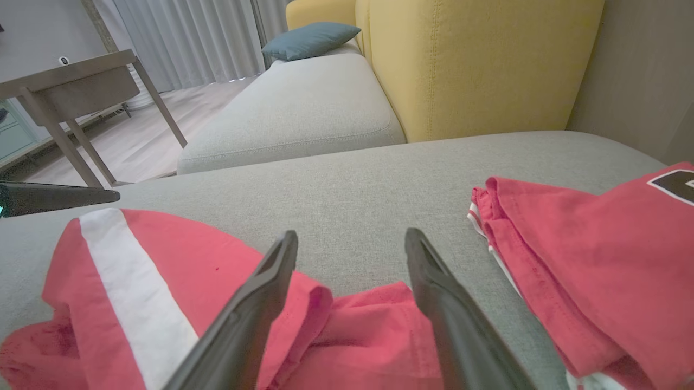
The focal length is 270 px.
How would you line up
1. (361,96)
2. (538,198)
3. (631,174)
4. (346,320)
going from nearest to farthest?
(346,320)
(538,198)
(631,174)
(361,96)

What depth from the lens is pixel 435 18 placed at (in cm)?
42.7

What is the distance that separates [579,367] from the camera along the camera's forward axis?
0.132 metres

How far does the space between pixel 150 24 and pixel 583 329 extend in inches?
175.88

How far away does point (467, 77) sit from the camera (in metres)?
0.459

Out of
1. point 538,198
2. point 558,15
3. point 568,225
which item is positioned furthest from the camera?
point 558,15

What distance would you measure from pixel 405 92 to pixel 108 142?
2502 mm

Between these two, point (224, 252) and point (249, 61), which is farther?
point (249, 61)

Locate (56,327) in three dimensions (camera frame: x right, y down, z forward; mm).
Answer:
(-226, 87, 194)

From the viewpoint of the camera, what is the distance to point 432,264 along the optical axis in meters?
0.087

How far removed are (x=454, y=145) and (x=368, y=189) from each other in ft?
0.583

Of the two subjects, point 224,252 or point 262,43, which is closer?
point 224,252

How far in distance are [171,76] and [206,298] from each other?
14.129 ft

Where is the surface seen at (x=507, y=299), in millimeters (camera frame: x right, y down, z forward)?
(115, 60, 190)

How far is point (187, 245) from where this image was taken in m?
0.222

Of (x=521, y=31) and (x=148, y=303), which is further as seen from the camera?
(x=521, y=31)

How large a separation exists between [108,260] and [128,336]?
0.076 metres

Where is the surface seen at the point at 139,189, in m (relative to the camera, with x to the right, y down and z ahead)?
(-0.341, -0.045, 0.430)

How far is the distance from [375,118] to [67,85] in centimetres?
99.2

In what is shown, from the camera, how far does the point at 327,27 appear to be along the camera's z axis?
1.544 metres

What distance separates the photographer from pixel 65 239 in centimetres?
22.0

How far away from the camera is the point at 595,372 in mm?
132

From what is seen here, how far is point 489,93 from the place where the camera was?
0.473 m
